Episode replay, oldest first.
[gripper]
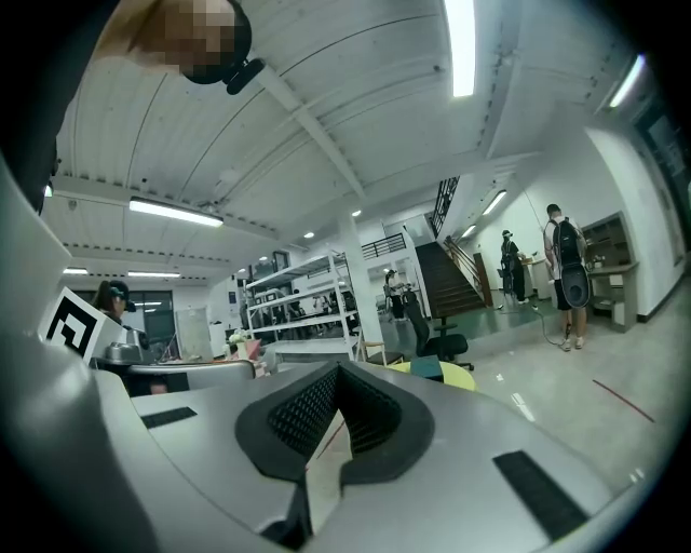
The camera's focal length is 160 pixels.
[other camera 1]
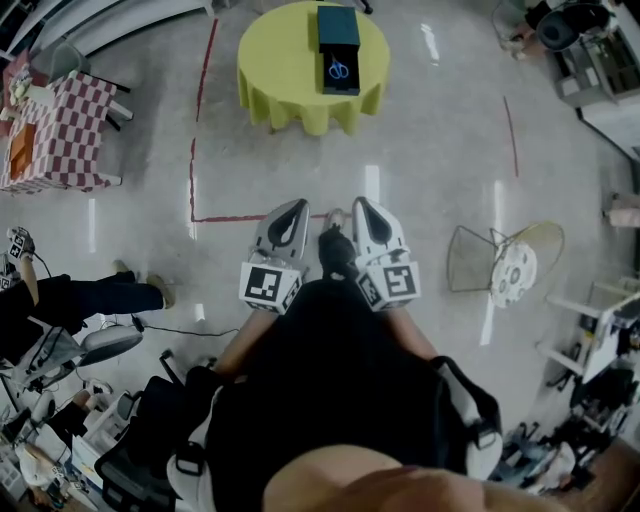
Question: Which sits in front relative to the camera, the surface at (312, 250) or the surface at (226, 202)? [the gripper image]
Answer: surface at (226, 202)

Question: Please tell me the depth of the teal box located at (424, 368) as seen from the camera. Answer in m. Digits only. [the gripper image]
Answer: 0.66

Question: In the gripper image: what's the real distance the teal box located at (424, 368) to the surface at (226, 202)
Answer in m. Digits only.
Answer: 2.73

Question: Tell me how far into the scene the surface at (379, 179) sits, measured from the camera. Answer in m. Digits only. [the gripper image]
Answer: 2.18

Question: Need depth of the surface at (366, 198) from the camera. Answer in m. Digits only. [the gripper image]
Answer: 2.34

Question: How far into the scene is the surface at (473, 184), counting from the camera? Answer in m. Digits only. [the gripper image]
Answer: 2.38

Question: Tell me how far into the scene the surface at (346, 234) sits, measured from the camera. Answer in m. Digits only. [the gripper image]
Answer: 2.46

